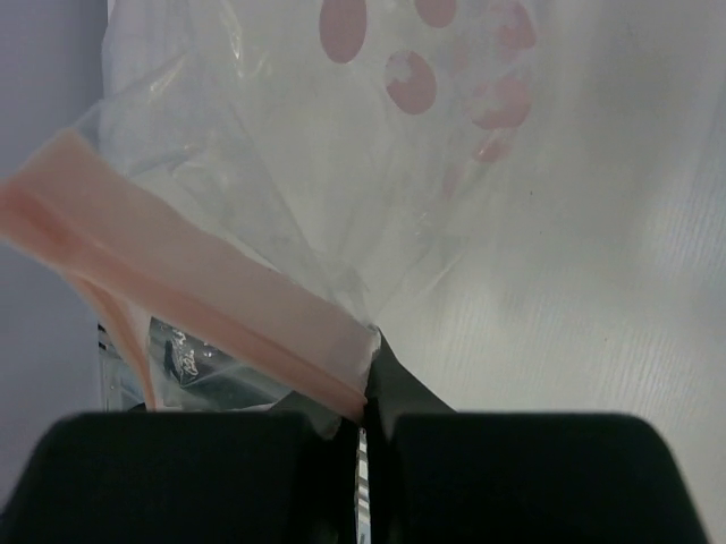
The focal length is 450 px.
Point <684, 311> or the zip-top bag at <340, 170>, farther from camera?
Answer:
The zip-top bag at <340, 170>.
What is the distance between the camera and point <380, 299>? Round it. Spell it out.
Answer:
Thirty-nine centimetres.
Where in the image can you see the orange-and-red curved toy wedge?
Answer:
Not in the image.
